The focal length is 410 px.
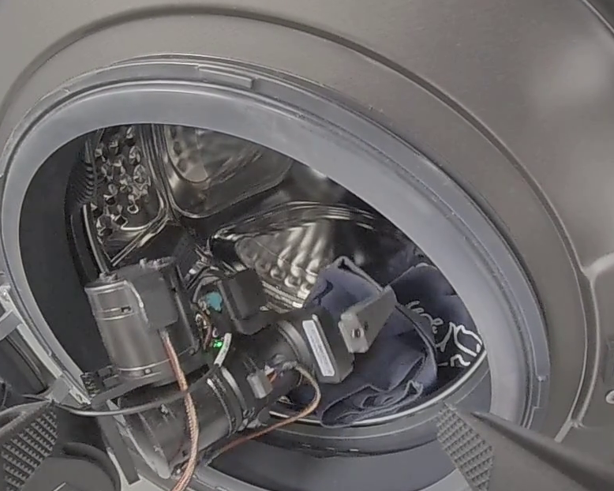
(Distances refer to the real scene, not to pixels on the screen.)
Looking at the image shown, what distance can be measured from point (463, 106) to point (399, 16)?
1.21 inches

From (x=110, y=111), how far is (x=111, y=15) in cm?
3.7

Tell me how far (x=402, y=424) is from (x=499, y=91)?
26.0cm

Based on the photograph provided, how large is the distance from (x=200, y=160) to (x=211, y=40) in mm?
416

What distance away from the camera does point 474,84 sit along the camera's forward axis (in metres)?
0.10

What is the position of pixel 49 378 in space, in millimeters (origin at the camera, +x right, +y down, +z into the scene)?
(-221, 124, 310)

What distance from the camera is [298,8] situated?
0.10m

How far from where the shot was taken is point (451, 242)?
0.13 metres

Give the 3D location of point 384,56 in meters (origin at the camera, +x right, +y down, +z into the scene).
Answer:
(0.023, -0.052, 0.107)

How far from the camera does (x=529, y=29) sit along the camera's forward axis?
0.09m

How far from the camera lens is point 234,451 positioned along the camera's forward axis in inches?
12.93

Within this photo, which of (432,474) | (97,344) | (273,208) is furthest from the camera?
(273,208)

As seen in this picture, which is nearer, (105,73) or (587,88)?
(587,88)

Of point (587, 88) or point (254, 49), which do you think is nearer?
point (587, 88)

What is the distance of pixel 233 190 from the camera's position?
516 millimetres

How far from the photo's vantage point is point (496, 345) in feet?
0.49

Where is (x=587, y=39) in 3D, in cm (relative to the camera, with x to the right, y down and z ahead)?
(7.2, -4.8, 8.6)

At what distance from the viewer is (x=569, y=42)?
0.09 meters

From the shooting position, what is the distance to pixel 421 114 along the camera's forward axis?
0.375ft

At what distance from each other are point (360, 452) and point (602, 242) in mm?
248

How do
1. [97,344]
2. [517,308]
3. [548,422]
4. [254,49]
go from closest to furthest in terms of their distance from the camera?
1. [254,49]
2. [517,308]
3. [548,422]
4. [97,344]

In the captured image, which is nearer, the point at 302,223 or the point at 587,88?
the point at 587,88

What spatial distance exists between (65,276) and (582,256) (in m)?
0.31
